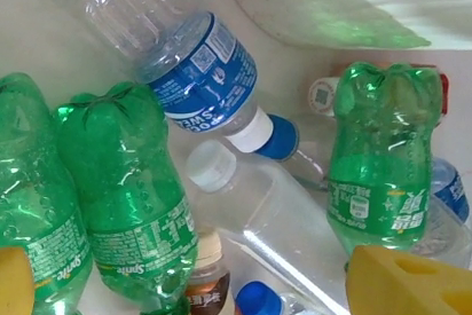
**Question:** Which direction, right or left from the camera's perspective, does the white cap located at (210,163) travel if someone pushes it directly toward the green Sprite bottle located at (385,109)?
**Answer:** Right

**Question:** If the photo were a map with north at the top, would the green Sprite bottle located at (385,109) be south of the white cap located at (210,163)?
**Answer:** No

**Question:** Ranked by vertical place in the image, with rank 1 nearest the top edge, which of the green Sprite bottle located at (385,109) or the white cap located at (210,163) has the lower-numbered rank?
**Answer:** The green Sprite bottle

